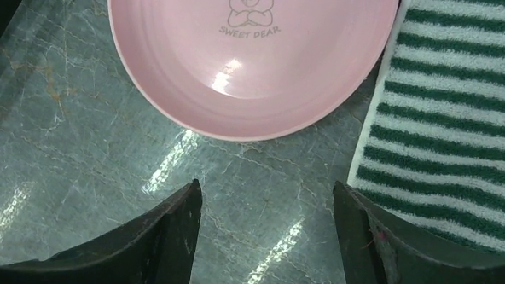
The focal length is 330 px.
To centre the green-striped towel at x=449, y=157 in a zoomed-in view, which direction should the image itself be dragged, right or left? -> left
Where should a robot be, right or left of the green-striped towel at x=449, y=157, to push it away from the side edge of the picture it's nearest? -> right
